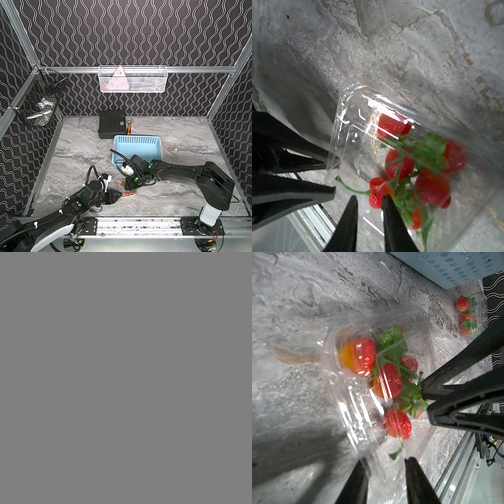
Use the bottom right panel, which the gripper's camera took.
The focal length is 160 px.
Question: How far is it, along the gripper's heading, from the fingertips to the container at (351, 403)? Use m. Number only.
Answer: 0.03

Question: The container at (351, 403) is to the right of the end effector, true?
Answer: no

